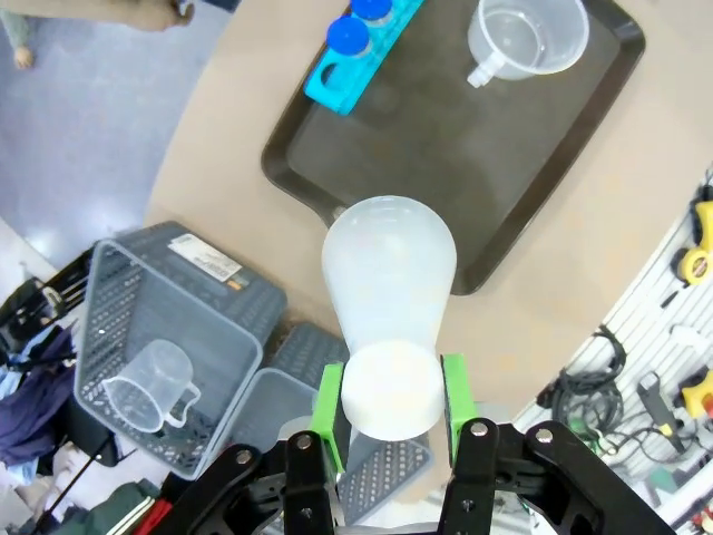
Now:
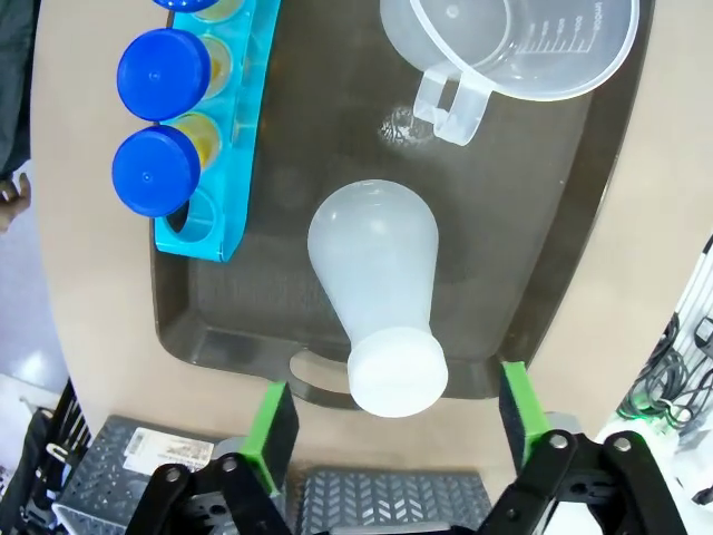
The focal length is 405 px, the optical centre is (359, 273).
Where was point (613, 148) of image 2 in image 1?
[579, 146]
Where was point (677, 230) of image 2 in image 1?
[624, 237]
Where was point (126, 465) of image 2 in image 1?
[170, 246]
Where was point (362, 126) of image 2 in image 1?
[437, 82]
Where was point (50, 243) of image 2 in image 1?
[211, 75]
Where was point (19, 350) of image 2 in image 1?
[42, 216]
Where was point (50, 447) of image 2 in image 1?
[47, 291]
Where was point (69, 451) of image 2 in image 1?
[62, 301]
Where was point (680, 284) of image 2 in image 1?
[620, 286]
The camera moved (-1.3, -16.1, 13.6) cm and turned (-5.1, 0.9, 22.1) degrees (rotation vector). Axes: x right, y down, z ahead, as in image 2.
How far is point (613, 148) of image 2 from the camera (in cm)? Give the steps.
Same point in image 1: (579, 146)
Lens distortion: too large to triangulate
Depth by eye ~ 22.1 cm
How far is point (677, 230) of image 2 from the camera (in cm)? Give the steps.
Same point in image 1: (624, 237)
Lens distortion: too large to triangulate
Depth by eye ~ 28.4 cm
